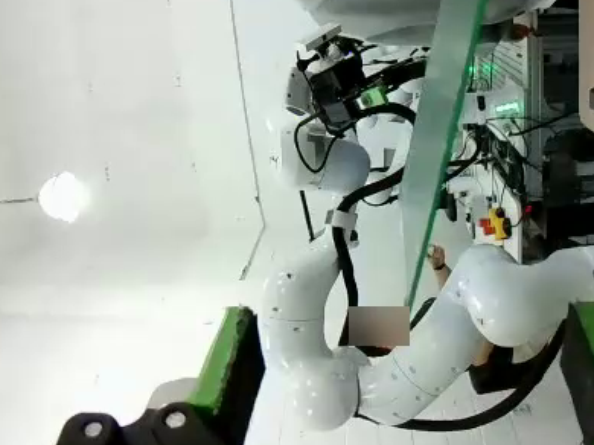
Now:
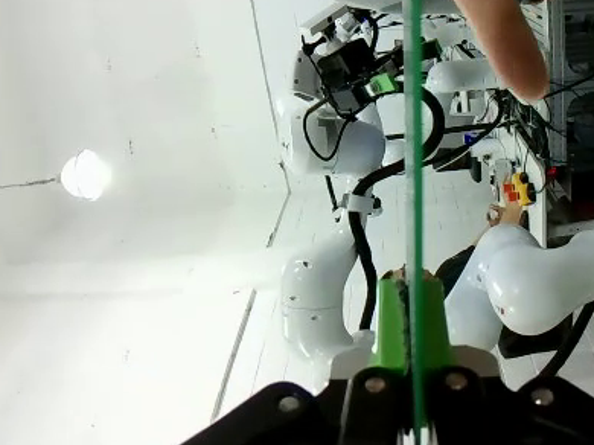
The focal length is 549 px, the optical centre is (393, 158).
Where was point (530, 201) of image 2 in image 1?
[506, 236]
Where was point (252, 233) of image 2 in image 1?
[225, 266]
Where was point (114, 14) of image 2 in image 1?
[99, 39]
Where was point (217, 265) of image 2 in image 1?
[189, 296]
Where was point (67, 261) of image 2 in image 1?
[39, 283]
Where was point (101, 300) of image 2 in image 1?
[72, 324]
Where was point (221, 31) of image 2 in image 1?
[203, 62]
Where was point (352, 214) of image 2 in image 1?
[336, 229]
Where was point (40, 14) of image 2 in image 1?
[25, 34]
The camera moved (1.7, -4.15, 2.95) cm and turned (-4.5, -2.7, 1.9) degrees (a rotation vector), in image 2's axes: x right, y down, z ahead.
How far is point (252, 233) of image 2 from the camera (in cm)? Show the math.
Match in image 1: (225, 266)
Lens distortion: too large to triangulate
Depth ≈ 479.1 cm
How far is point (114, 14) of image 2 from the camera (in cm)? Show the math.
Match in image 1: (99, 39)
Lens distortion: too large to triangulate
Depth ≈ 440.6 cm
